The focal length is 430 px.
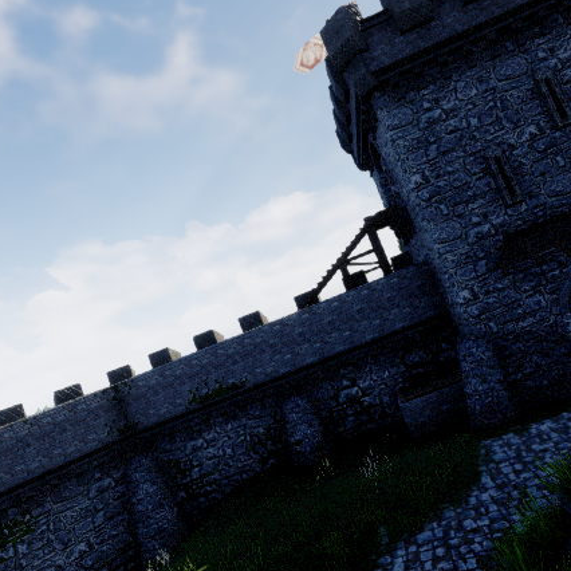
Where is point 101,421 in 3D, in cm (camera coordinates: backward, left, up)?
(-2132, 887, -662)

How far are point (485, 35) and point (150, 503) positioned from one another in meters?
24.8

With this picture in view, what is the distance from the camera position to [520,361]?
15.6m

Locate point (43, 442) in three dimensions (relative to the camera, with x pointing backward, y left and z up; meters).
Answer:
(-19.92, 10.81, -7.11)

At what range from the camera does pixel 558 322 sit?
15.6 metres

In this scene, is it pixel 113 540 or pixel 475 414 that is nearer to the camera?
pixel 475 414

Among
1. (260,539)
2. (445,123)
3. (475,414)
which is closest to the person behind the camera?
(260,539)

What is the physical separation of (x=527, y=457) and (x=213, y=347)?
14196 mm

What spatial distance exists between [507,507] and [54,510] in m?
19.1

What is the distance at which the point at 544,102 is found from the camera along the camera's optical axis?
52.5ft

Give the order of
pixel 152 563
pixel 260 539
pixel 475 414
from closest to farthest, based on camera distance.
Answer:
pixel 260 539 → pixel 475 414 → pixel 152 563

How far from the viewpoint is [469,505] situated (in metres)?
10.6

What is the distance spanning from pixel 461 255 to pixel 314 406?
9.84 m

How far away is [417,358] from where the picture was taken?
65.4 ft

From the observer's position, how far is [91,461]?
21039 millimetres

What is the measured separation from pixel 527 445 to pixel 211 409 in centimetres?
1408

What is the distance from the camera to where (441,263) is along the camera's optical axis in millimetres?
16837

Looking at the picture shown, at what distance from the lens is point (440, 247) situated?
54.5 feet

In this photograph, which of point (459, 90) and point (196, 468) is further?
point (196, 468)

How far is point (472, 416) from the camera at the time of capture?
15816mm

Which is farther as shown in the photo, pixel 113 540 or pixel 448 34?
pixel 113 540

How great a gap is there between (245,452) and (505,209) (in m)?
16.1

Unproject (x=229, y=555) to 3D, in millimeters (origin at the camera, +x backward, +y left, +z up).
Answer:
(-13707, 1751, -8659)
